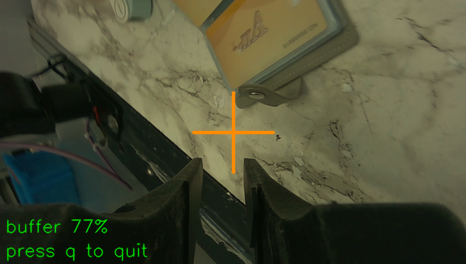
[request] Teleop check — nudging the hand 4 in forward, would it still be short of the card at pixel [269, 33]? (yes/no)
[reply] no
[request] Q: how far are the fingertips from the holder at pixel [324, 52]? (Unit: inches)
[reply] 3.7 in
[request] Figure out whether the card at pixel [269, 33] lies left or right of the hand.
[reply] right
